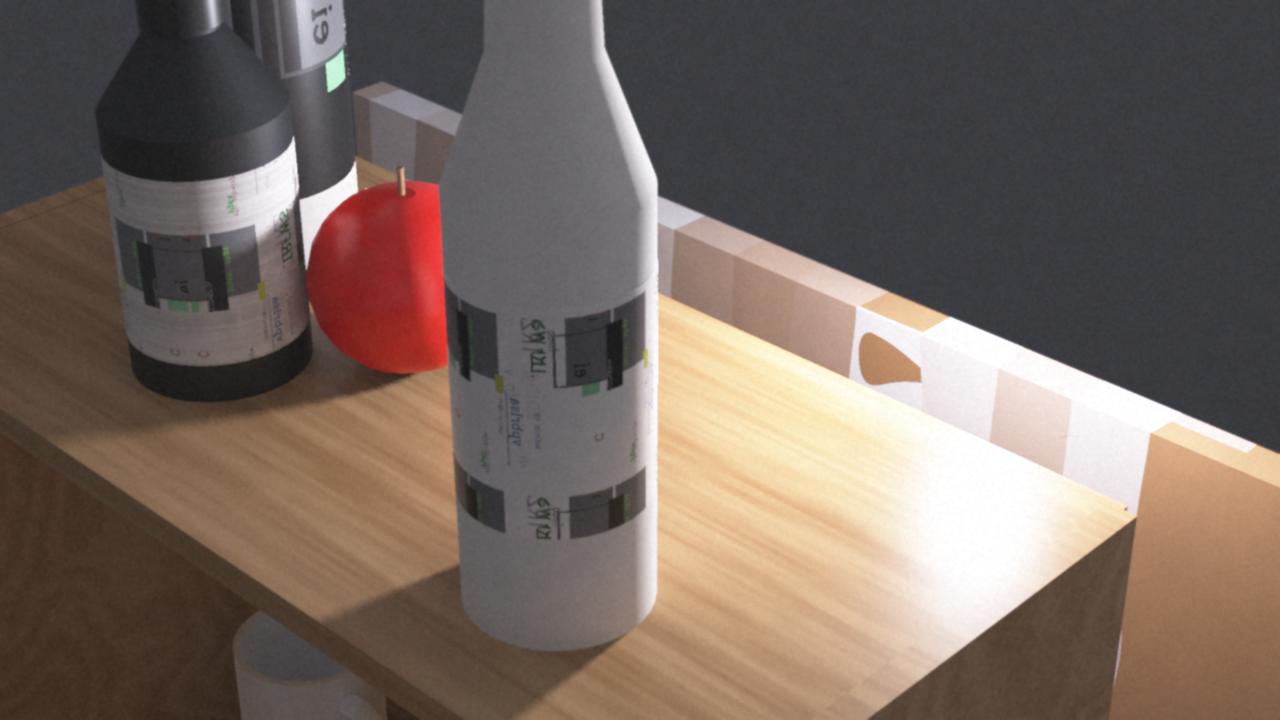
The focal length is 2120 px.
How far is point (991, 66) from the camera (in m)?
4.039
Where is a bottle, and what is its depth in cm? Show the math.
Pixel: (204, 209)
Edges: (108, 208), (298, 189)
Apparent size = sqrt((298 - 108)^2 + (208 - 189)^2) = 191 px
Actual size: about 6.4 cm
Depth = focal length * actual size / apparent size = 2120 * 6.4 / 191 = 71.0 cm
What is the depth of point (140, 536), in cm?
97.9
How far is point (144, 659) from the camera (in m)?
1.008
